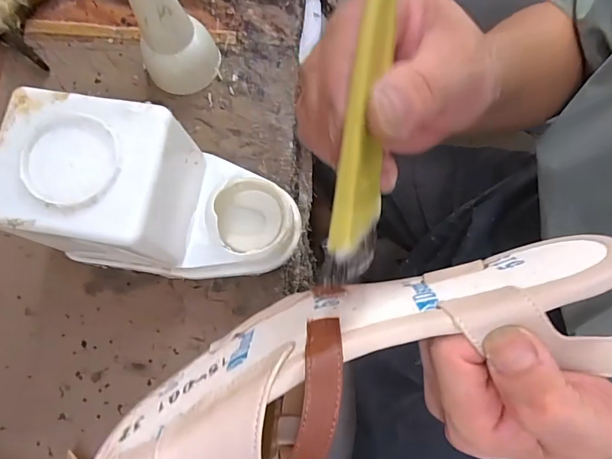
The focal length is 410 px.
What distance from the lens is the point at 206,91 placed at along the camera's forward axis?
421 mm

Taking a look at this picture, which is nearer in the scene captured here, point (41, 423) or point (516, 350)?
point (516, 350)

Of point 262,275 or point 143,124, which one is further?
point 262,275

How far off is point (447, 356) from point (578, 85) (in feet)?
0.88

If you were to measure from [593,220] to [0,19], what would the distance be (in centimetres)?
55.6

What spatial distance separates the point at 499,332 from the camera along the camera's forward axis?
0.495 ft

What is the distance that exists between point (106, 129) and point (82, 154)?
2.2cm

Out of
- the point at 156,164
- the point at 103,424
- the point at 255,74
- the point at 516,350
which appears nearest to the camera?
the point at 516,350

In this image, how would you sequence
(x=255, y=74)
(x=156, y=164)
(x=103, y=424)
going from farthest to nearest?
1. (x=255, y=74)
2. (x=103, y=424)
3. (x=156, y=164)

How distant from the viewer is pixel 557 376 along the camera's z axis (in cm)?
13.6

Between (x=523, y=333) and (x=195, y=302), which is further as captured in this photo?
(x=195, y=302)

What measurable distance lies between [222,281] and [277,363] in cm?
23.3

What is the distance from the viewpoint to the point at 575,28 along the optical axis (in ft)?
0.97

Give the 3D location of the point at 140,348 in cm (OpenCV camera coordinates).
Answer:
(-14.4, 10.5, 36.2)

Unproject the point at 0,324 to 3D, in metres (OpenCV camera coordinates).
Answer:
(-0.269, 0.085, 0.376)

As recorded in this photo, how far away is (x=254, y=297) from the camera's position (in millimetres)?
365

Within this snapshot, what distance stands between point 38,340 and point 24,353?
0.051 ft

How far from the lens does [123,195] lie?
27.6 cm

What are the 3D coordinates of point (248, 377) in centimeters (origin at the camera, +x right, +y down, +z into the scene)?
(-2.1, 5.5, 15.0)

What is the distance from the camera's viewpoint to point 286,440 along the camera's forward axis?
0.17m

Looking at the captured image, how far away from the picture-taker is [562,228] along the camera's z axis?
0.32 meters

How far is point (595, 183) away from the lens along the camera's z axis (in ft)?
0.95

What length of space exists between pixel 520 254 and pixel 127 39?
0.43m
